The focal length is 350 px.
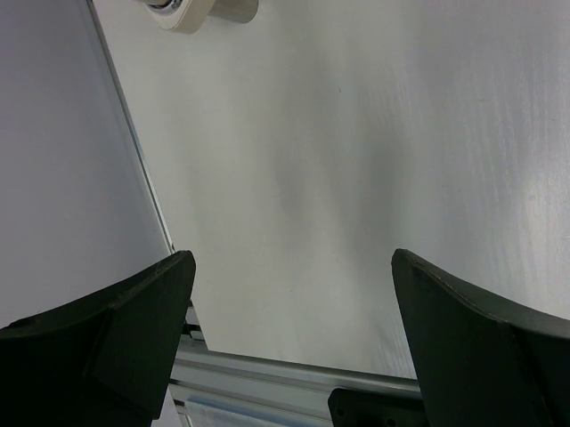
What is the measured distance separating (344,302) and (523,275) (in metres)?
0.112

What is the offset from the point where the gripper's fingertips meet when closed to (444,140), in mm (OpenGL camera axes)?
(82, 58, -37)

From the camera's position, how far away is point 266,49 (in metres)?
0.217

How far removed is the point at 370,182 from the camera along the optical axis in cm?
21.3

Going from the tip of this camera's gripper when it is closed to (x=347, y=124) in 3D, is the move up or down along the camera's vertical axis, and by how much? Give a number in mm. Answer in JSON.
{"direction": "up", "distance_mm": 73}

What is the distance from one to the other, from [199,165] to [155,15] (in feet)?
0.396

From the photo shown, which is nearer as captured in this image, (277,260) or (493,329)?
(493,329)

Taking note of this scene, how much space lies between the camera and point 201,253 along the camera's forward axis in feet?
0.999

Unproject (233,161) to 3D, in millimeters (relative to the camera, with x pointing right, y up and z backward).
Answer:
(-41, 39, -257)

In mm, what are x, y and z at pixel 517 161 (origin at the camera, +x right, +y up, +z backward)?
(115, 26, -173)

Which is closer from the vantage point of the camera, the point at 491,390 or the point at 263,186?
the point at 491,390

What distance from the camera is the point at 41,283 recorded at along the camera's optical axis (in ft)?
0.975

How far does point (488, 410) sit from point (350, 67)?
17.5cm

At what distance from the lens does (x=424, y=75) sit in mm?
181

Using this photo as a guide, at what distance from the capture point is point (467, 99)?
17.5 centimetres

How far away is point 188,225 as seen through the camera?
301 mm

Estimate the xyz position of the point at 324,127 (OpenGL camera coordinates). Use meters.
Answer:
(0.022, 0.054, -0.215)

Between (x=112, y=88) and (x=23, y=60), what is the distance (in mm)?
71

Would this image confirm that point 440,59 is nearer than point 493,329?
No

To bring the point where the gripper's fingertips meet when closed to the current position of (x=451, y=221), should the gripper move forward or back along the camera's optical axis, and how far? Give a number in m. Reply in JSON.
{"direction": "forward", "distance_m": 0.048}

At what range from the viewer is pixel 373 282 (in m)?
0.233

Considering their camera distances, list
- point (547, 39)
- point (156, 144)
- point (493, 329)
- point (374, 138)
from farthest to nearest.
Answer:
point (156, 144), point (374, 138), point (547, 39), point (493, 329)

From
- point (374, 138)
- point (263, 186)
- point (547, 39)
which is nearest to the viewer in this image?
point (547, 39)

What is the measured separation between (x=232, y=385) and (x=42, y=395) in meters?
0.312

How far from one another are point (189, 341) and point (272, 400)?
114 mm

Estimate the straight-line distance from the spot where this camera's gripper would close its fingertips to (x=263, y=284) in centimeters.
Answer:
13.9

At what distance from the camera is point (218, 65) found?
0.237 metres
